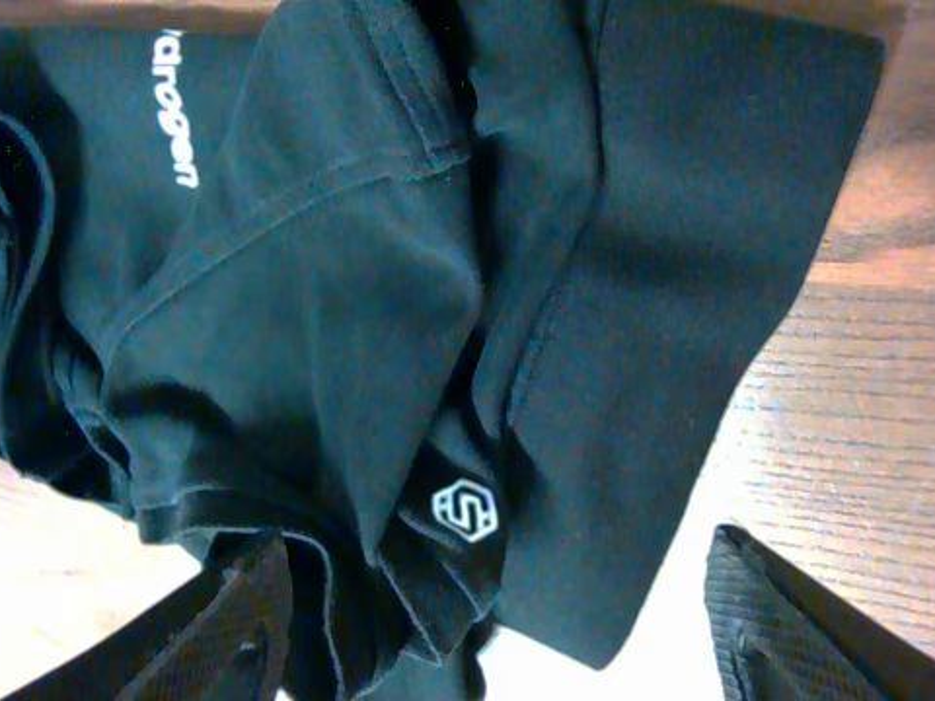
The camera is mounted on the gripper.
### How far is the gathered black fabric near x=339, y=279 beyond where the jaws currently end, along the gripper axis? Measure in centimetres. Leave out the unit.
10.4

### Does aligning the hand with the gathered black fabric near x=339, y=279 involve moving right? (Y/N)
N

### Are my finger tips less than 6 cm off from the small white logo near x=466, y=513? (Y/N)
N

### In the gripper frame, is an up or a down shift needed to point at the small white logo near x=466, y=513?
down

